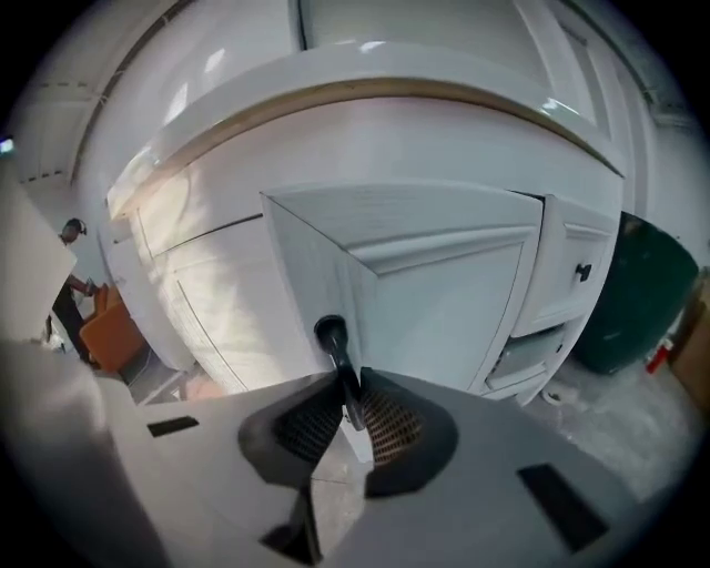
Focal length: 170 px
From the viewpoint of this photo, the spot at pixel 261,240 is 16.5cm away.
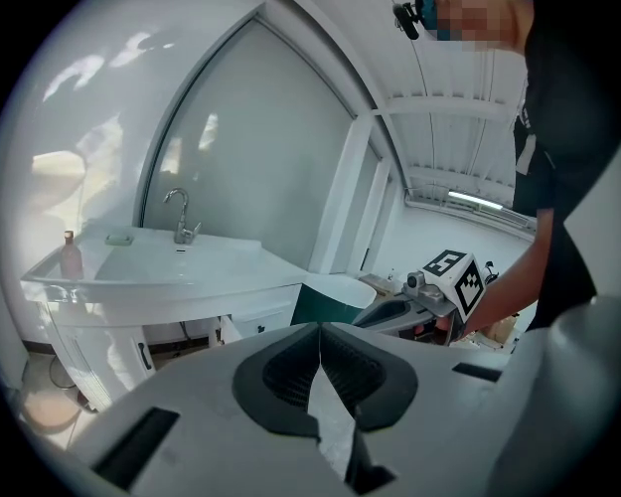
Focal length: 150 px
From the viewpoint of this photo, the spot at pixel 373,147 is 224.2cm away.
